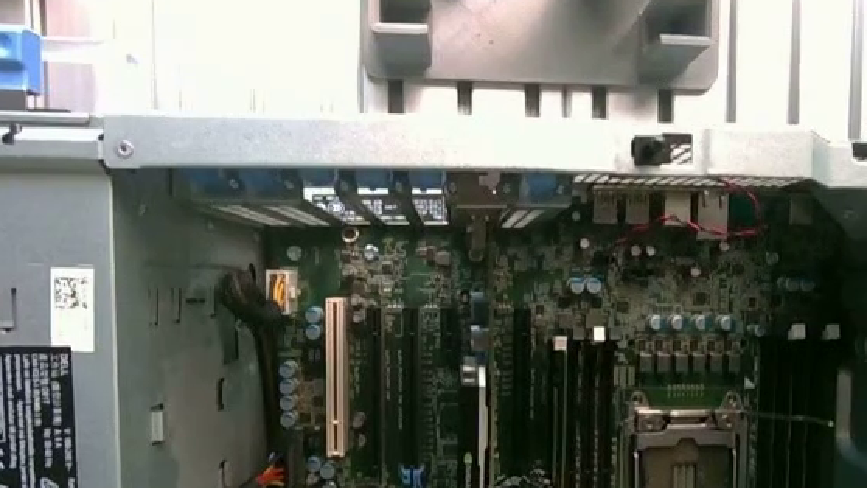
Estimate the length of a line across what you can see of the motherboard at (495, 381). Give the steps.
Real span: about 27.4 cm
Edge pixels: (279, 383), (761, 380)
Span in the image = sqrt((761 - 279)^2 + (383 - 380)^2) = 482 px
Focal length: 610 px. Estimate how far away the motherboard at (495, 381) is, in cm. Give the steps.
Distance from the camera = focal length * real span / span in the image = 610 * 27.4 / 482 = 34.7 cm
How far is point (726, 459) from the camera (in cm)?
35.5
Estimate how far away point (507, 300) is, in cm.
34.5
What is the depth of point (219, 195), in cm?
22.8
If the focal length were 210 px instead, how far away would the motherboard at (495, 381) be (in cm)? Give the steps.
Distance from the camera = focal length * real span / span in the image = 210 * 27.4 / 482 = 11.9 cm
